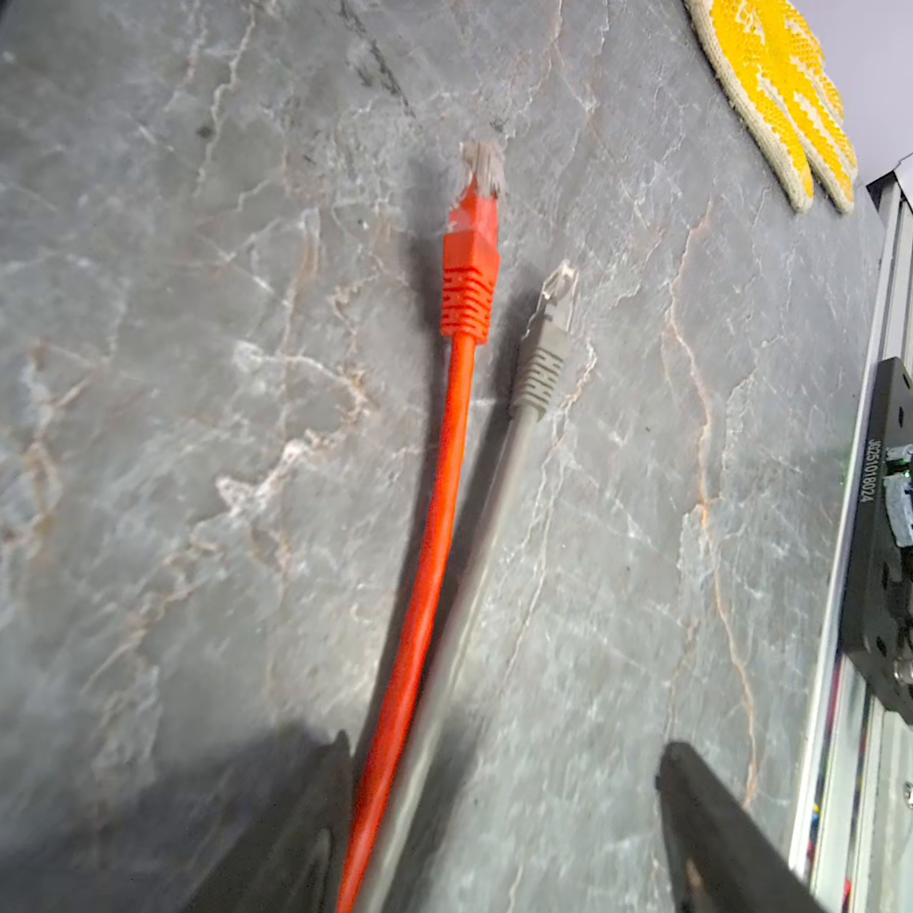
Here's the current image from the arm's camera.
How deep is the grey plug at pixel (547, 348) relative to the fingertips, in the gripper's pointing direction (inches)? 3.2
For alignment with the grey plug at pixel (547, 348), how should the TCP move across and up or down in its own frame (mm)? 17 to the right, 51 up
